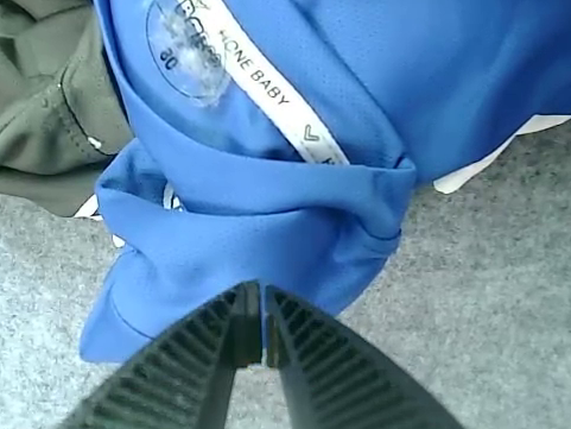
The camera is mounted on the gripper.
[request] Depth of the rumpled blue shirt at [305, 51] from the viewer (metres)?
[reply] 0.143 metres
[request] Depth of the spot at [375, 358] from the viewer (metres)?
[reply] 0.097 metres
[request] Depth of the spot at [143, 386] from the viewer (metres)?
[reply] 0.091 metres
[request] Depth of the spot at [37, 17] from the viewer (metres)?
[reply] 0.195 metres
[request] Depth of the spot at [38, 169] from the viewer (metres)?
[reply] 0.190 metres
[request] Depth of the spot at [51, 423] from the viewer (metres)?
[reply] 0.259 metres
